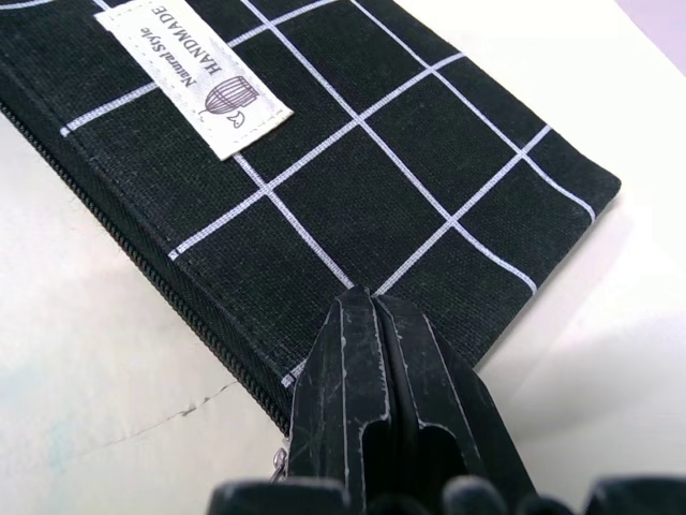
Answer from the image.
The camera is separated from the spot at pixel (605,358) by 13.0 centimeters.
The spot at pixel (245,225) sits 10.5 centimeters from the camera.
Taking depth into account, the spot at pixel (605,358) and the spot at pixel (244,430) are 11.0 centimeters apart.
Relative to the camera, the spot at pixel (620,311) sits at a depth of 13.9 centimeters.
